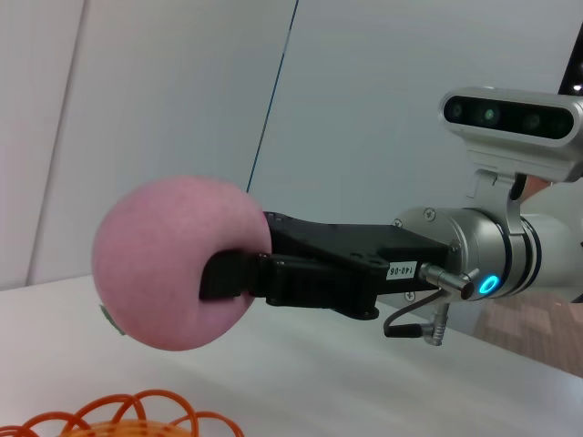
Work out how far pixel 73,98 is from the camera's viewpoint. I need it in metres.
The depth is 0.515 m.
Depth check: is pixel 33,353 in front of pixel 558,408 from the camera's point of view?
yes
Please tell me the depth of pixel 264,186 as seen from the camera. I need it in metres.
Somewhere near 0.884 m.
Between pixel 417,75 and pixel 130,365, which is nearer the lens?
The nearer one is pixel 130,365.
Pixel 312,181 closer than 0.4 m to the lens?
no
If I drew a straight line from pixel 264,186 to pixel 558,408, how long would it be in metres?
About 0.505 m apart.
